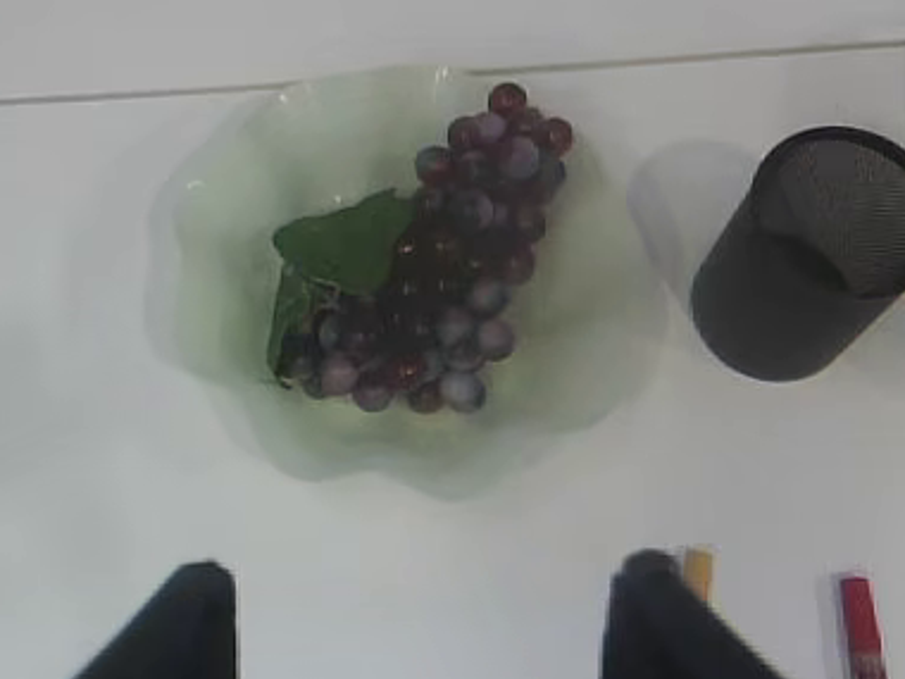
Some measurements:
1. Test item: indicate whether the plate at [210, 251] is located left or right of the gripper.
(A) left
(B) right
(A)
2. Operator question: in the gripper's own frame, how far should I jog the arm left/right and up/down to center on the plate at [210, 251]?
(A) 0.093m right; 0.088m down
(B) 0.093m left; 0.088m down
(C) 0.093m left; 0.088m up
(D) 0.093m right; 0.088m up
(B)
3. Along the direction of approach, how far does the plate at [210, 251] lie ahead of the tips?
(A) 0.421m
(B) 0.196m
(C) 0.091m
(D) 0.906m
(A)
